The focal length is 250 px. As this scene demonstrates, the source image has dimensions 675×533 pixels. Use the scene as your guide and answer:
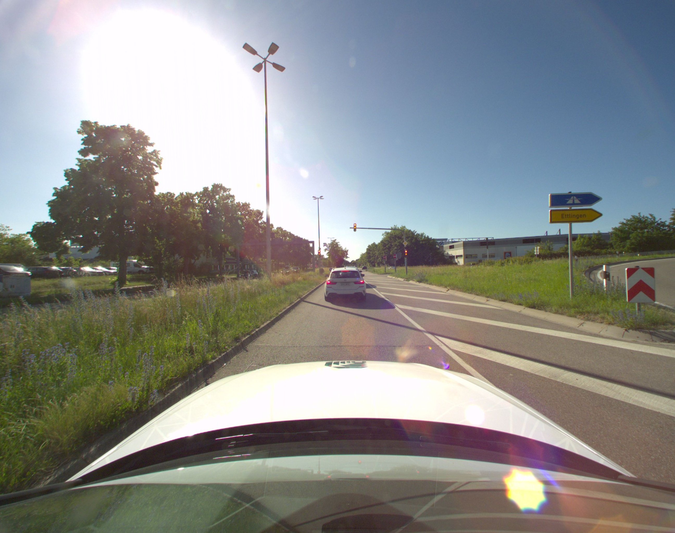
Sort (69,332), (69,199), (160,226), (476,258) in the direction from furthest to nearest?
(476,258) > (160,226) > (69,199) > (69,332)

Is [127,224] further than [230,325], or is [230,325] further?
[127,224]

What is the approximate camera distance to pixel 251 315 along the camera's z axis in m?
6.80

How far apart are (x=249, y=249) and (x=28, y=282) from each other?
37.4 meters

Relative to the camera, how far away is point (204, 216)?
3713cm

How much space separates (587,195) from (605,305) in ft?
11.3

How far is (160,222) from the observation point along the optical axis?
2714 centimetres

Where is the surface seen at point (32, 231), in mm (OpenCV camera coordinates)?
(-25836, -2762, 21092)

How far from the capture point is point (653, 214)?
49.4 m

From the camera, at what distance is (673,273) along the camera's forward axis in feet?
51.3

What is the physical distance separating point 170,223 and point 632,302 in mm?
36189

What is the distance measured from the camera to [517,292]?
30.8 ft

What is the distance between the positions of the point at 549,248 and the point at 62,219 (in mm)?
80028

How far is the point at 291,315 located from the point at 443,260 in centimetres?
7607

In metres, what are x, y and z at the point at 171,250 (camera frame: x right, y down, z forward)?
(-22.09, -1.84, 32.63)

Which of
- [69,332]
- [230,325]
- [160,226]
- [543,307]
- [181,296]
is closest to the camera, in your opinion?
[69,332]

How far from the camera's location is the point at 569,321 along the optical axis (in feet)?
20.8

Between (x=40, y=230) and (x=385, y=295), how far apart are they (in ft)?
95.6

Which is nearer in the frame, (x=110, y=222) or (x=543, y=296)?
(x=543, y=296)

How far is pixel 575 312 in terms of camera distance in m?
6.62

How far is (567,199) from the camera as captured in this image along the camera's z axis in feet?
24.8

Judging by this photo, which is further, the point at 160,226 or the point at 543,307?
the point at 160,226

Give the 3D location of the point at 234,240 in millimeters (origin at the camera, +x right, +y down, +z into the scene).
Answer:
(-19387, -4398, 45521)
